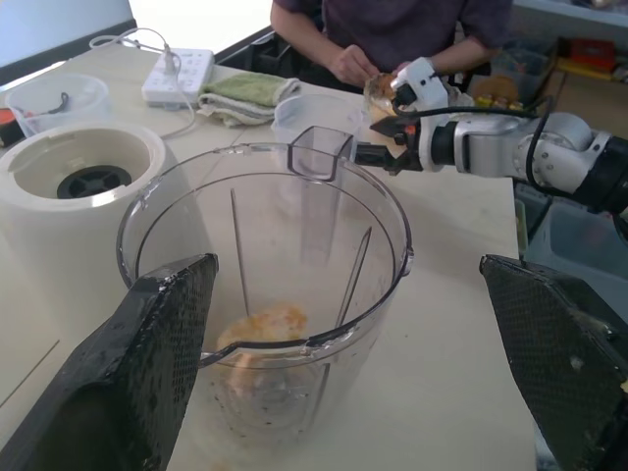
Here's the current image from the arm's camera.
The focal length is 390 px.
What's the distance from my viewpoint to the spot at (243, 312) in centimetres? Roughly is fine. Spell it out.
Thirty centimetres.
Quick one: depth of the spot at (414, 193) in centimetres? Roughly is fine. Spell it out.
Forty-nine centimetres.
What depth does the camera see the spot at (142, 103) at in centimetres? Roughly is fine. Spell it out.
Sixty-one centimetres.
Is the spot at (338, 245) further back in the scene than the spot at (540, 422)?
Yes.
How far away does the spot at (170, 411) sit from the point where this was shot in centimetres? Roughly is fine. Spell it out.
Seven centimetres.
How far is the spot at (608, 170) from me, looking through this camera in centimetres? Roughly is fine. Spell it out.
Thirty-two centimetres.
